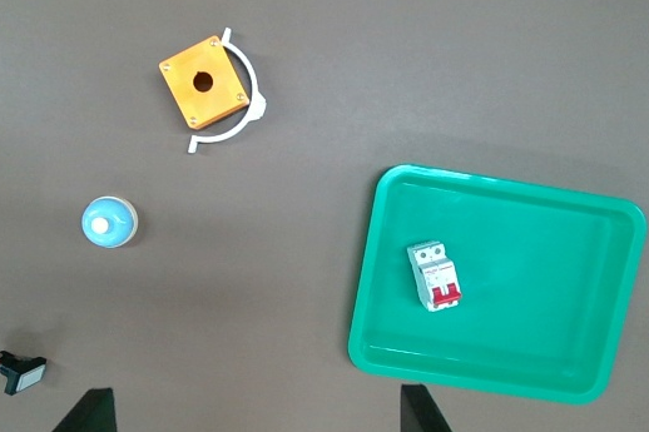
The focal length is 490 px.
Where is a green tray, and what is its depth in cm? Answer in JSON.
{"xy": [544, 257], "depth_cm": 60.6}
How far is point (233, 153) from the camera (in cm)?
59.5
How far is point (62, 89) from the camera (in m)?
0.586
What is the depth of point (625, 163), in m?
0.593
